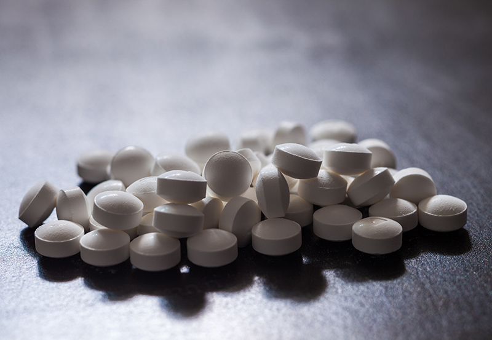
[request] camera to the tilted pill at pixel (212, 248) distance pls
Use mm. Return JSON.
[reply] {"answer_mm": 104}
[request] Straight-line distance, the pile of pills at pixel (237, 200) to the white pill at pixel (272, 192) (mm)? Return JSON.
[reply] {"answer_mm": 6}
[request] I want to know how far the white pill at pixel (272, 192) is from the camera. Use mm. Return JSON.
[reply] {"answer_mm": 110}
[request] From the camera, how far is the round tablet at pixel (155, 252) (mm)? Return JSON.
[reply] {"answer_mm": 104}
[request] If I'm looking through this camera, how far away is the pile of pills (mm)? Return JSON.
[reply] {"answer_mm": 111}
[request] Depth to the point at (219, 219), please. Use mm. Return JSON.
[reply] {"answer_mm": 111}
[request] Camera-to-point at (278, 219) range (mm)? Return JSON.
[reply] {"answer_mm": 112}
